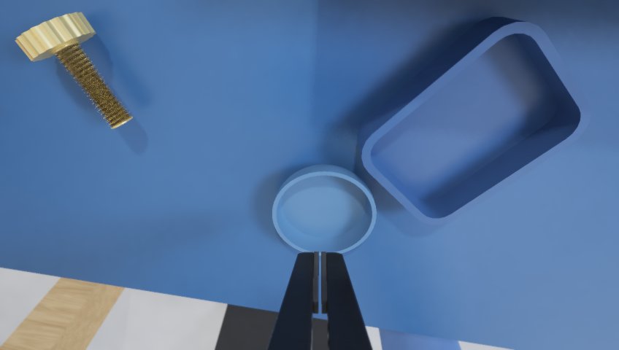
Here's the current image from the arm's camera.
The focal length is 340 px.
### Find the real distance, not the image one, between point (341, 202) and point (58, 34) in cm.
15.6

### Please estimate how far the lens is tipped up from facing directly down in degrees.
30

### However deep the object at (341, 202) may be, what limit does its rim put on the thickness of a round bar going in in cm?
5.5

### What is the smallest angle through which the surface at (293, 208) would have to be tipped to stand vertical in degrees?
90

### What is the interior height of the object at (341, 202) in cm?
1.2

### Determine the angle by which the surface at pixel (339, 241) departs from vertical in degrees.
12

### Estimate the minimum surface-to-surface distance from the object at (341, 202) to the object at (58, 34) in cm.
8.2

